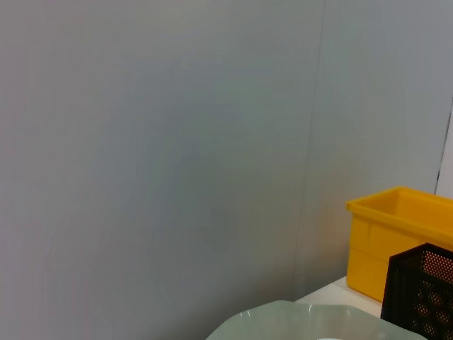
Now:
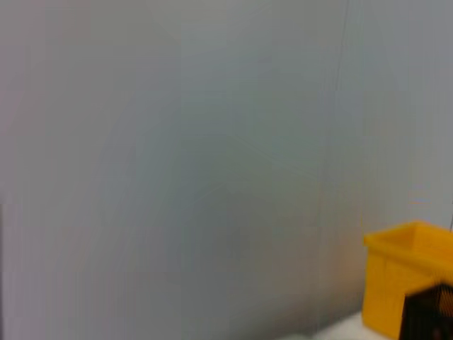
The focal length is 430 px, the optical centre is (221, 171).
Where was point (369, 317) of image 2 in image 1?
[353, 280]
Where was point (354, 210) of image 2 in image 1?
[338, 175]
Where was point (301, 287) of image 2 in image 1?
[286, 254]
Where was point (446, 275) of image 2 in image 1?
[431, 237]
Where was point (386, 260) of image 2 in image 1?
[370, 224]
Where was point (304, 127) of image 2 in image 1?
[287, 90]
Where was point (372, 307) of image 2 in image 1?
[357, 271]
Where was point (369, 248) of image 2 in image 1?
[354, 212]
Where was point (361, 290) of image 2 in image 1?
[345, 256]
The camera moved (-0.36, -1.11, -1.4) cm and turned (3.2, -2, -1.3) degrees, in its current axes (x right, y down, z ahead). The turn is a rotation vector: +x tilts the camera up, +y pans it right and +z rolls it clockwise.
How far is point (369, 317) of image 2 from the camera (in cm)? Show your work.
Same point in image 1: (353, 280)
Lens distortion: small
With the camera's turn undone = (353, 280) rotated by (-3.2, 2, 1.3) degrees = (369, 311)
Shift in y = 311 - 317 = -6 px, too small to triangulate
Depth ≈ 56.7 cm
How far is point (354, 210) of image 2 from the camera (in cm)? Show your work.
Same point in image 1: (338, 175)
Lens distortion: small
With the camera's turn undone = (338, 175) rotated by (-3.2, 2, 1.3) degrees = (354, 202)
Shift in y = 202 - 210 = -8 px, too small to triangulate
Depth ≈ 62.1 cm
